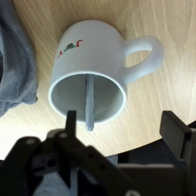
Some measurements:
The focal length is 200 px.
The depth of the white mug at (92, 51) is 21.7 centimeters.
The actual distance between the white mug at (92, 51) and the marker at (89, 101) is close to 6.2 centimeters.
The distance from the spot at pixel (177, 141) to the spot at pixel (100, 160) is 7.2 centimeters.
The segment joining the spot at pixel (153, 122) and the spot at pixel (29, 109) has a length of 25.3 centimeters.
